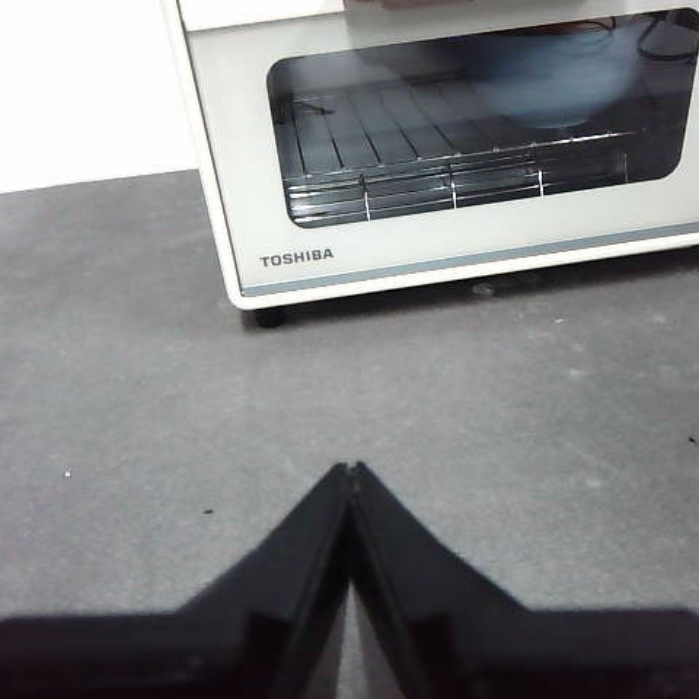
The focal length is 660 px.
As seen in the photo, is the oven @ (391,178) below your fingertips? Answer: No.
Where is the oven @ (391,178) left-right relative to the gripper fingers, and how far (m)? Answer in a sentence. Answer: Lining my fingers up with the oven @ (391,178) takes a sideways move of 0.022 m right.
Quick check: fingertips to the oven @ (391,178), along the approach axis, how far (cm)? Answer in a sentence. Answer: Depth-wise, along the approach, the oven @ (391,178) lies in front of the fingers by 26.5 cm.
